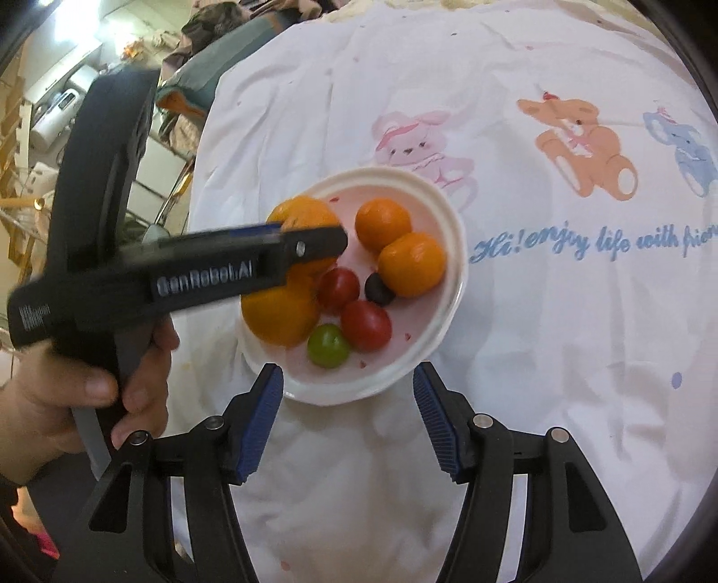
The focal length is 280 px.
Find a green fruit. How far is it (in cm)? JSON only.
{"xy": [327, 347], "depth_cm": 18.3}
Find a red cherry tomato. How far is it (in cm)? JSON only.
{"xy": [365, 322], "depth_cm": 17.4}
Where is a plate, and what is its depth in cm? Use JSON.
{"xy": [420, 320], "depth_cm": 17.2}
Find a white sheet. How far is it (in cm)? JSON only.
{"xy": [582, 343], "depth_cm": 12.1}
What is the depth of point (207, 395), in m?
0.235
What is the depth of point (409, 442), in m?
0.152
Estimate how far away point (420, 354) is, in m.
0.149
